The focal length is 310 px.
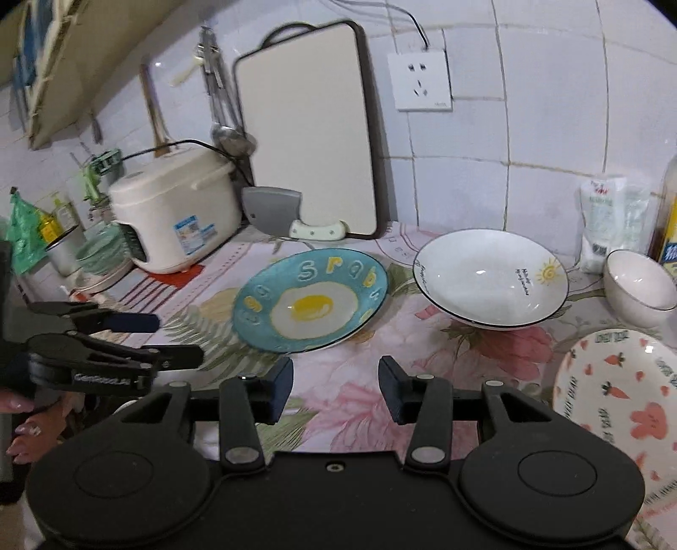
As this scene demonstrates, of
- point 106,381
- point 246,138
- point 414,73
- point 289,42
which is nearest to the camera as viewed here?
point 106,381

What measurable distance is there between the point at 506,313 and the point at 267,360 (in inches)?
11.42

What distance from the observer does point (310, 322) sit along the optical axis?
15.20 inches

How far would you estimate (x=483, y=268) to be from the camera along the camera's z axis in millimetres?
414

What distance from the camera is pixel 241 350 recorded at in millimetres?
383

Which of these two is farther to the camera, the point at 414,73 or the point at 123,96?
the point at 123,96

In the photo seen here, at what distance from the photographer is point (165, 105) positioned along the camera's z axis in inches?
26.21

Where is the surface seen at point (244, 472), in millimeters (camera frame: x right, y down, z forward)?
(-18, 35, 53)

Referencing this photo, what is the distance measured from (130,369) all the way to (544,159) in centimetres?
52.1

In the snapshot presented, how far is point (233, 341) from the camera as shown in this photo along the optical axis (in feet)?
1.311

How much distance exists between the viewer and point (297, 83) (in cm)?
44.5

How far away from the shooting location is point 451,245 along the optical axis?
43.2cm

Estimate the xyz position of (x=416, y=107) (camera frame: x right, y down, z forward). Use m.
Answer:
(0.123, -0.279, 0.402)

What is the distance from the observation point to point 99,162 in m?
0.881

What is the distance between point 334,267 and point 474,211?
9.67 inches

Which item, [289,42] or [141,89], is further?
[141,89]

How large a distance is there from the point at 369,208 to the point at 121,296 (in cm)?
54.1

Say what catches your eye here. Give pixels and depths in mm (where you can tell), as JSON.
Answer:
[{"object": "carrot-patterned plate", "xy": [618, 402]}, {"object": "sun drawing", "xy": [549, 272], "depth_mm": 352}]
